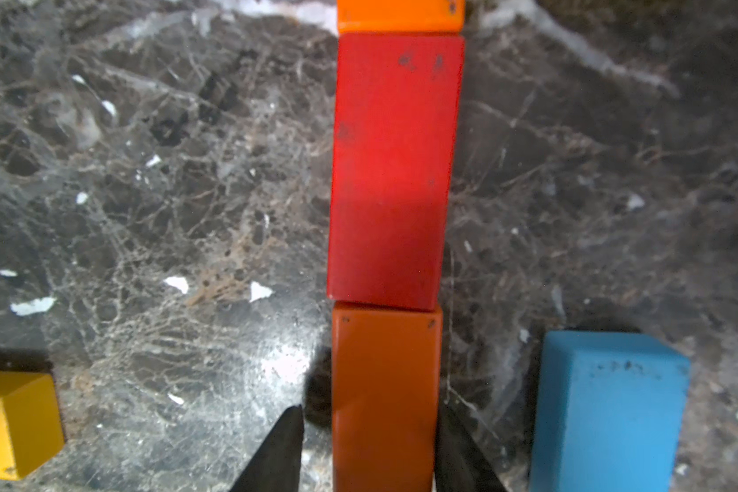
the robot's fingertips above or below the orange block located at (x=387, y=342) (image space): below
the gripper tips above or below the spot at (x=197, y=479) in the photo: above
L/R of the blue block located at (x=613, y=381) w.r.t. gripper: right
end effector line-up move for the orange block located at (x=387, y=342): 1 centimeter right / 3 centimeters up
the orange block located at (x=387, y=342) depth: 8 centimeters
